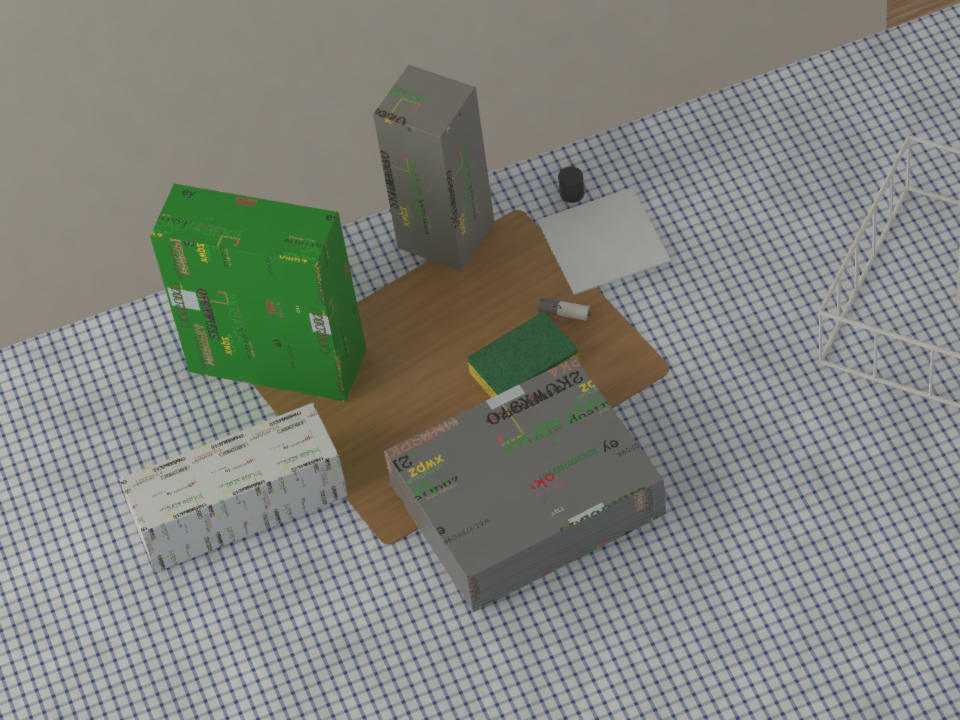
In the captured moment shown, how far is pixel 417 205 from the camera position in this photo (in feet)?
9.38

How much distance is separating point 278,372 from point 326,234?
195mm

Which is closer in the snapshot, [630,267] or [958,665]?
[958,665]

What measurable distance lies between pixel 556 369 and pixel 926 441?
0.35 meters

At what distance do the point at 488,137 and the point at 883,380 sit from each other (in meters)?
0.85

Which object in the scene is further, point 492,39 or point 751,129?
point 492,39

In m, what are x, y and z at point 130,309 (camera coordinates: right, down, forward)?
(-0.345, -0.050, 2.925)

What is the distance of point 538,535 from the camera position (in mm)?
2648

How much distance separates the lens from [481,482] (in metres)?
2.69

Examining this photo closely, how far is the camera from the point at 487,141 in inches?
137.56

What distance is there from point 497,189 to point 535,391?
30.7 cm

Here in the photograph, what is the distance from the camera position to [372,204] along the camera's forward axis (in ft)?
11.49

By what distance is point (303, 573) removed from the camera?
2.72 m

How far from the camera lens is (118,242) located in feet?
11.11

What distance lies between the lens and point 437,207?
2.84 m

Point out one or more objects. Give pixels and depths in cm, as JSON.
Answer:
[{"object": "box", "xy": [234, 487], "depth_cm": 269.8}]

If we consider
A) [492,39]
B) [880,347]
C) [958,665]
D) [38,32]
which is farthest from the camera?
[492,39]

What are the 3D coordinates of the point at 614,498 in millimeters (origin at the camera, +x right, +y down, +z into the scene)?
(121, 125, 2664)
